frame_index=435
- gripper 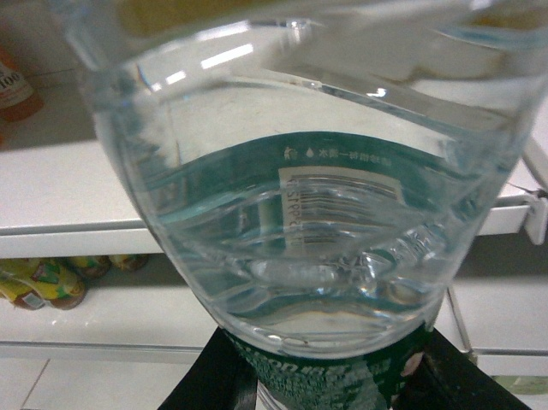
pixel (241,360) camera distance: 6.7 cm.
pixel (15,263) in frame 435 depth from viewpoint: 51.2 cm.
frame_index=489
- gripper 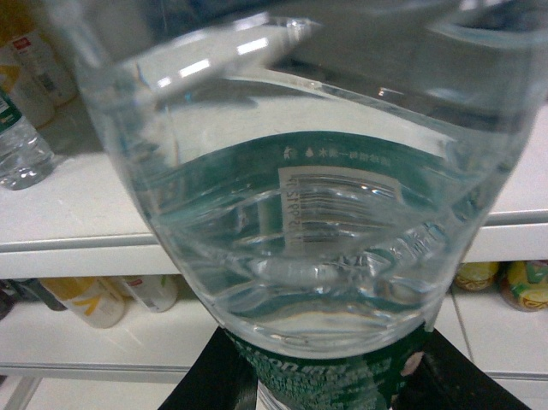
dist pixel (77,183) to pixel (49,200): 3.2 cm.
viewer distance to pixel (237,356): 6.8 cm.
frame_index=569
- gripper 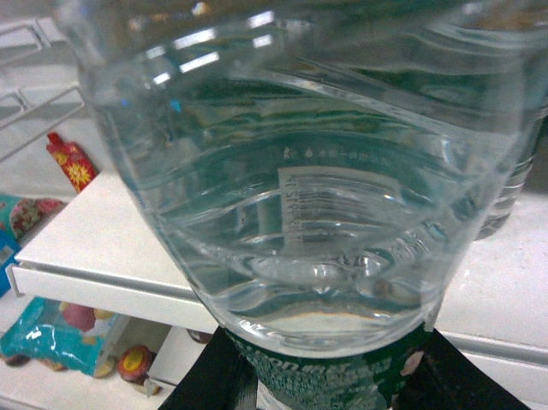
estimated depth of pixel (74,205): 37.3 cm.
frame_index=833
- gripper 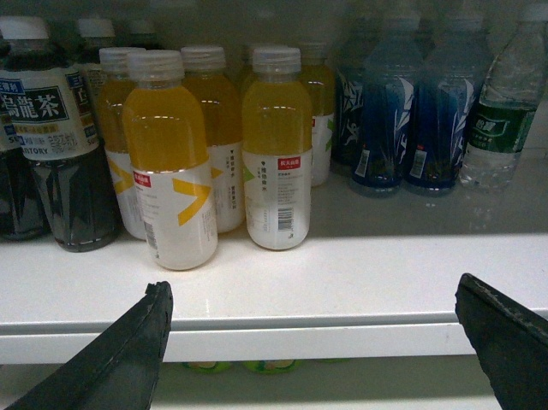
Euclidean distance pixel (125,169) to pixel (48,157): 6.3 cm.
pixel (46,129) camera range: 28.1 cm.
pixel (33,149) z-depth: 28.8 cm.
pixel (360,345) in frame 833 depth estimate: 29.0 cm.
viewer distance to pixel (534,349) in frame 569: 19.6 cm.
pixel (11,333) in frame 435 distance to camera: 59.9 cm.
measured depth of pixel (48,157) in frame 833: 29.2 cm.
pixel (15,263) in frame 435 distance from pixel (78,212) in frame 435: 28.6 cm.
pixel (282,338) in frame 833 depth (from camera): 28.4 cm.
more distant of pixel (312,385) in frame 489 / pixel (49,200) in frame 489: Pixel (49,200) in frame 489.
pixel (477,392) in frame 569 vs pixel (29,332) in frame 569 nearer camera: Pixel (477,392) in frame 569.
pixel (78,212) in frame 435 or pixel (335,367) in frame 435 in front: Pixel (335,367) in frame 435.
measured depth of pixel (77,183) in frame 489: 36.0 cm.
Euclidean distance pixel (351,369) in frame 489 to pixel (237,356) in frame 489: 2.2 cm.
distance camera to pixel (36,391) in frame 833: 6.3 cm.
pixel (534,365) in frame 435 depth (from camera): 43.0 cm.
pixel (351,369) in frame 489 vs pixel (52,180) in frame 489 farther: Pixel (52,180) in frame 489.
